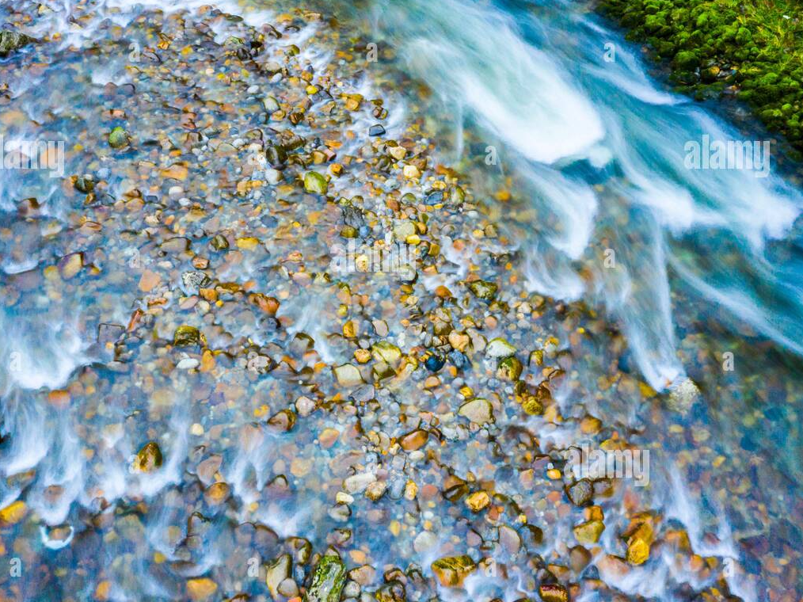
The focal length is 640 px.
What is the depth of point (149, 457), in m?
4.879
